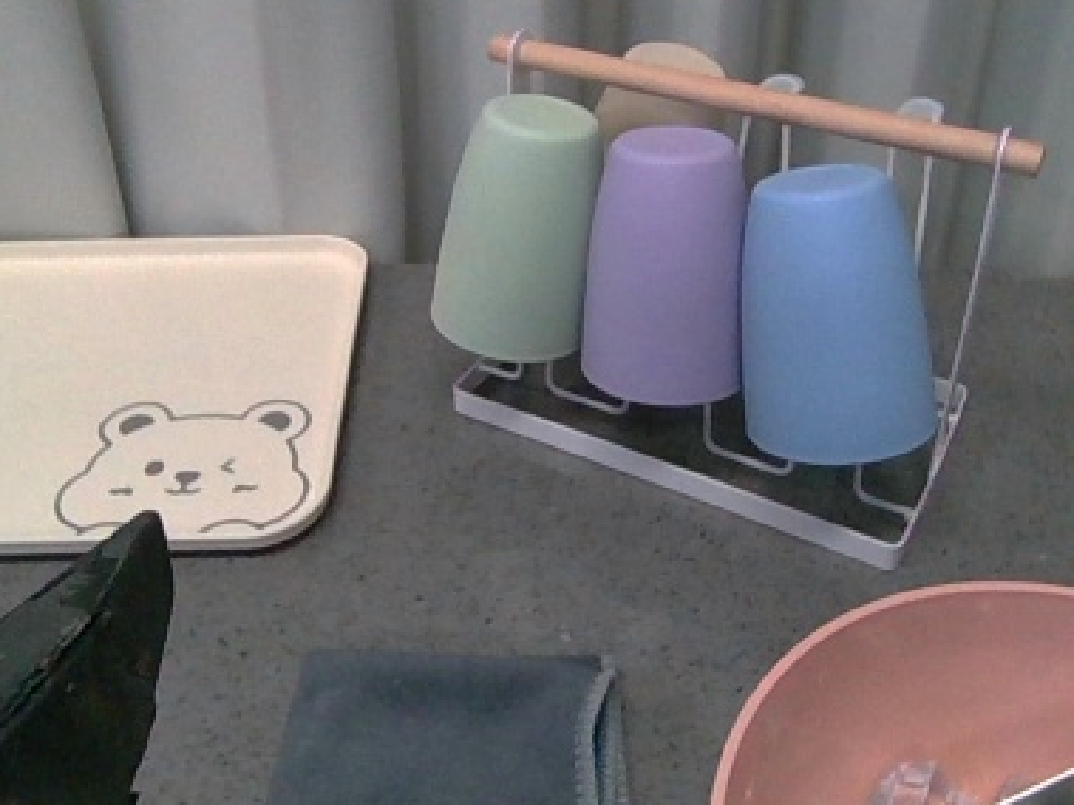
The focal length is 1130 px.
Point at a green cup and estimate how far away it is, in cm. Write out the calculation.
Pixel: (528, 177)
Edge pixels: (501, 357), (532, 95)
Size in pixels = sqrt((532 - 501)^2 + (357 - 95)^2) = 264 px
Actual size ≈ 11.9 cm
Distance = focal length * actual size / size in pixels = 1130 * 11.9 / 264 = 50.9 cm
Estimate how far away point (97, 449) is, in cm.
55.6
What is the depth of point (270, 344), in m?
0.637
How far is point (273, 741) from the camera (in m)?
0.413
